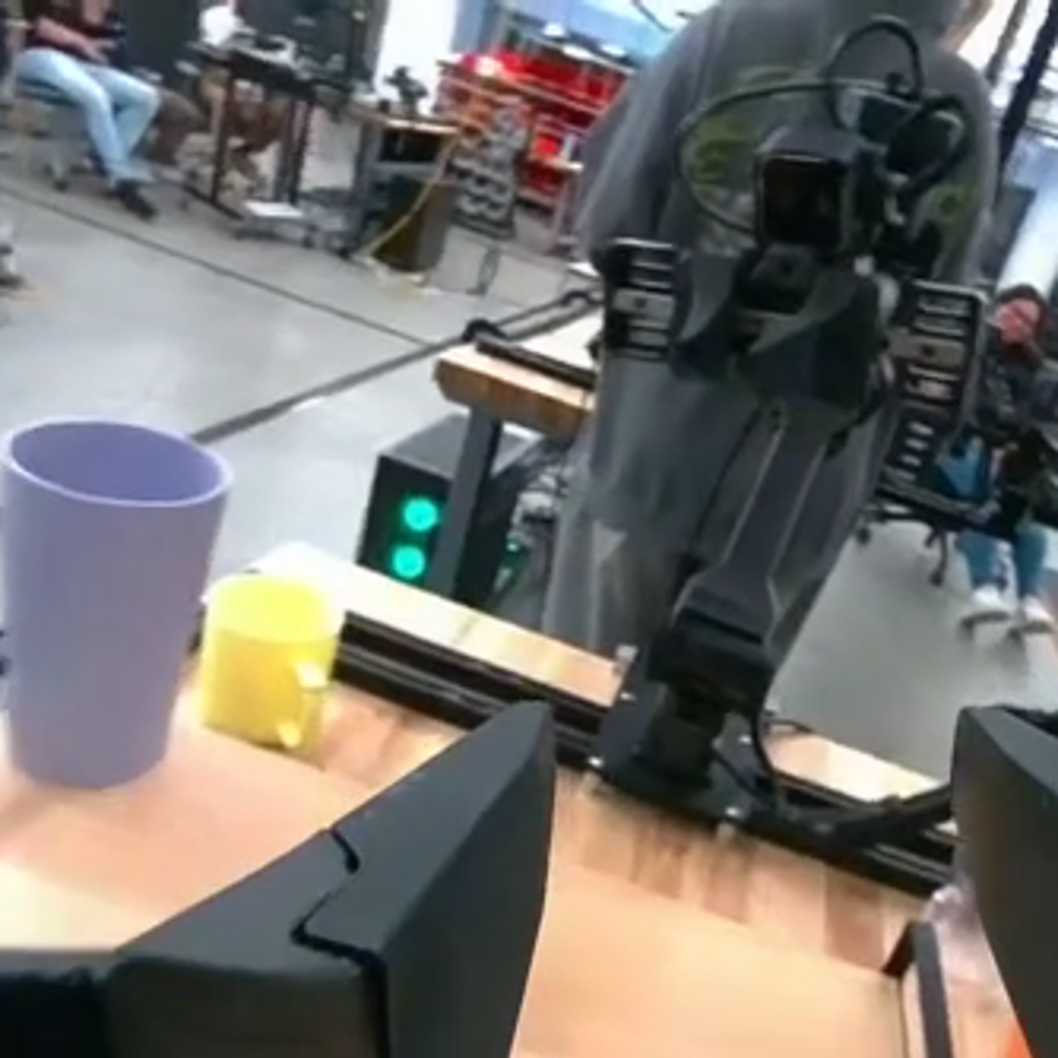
Assuming they are the same real size, which would fill less of this camera's frame, the yellow ceramic mug or the lavender plastic tumbler?
[a] the yellow ceramic mug
[b] the lavender plastic tumbler
-> [a] the yellow ceramic mug
If the camera's far clipping plane were pulled steadily inward, which of the yellow ceramic mug or the lavender plastic tumbler would get clipped first?
[a] the yellow ceramic mug
[b] the lavender plastic tumbler
-> [a] the yellow ceramic mug
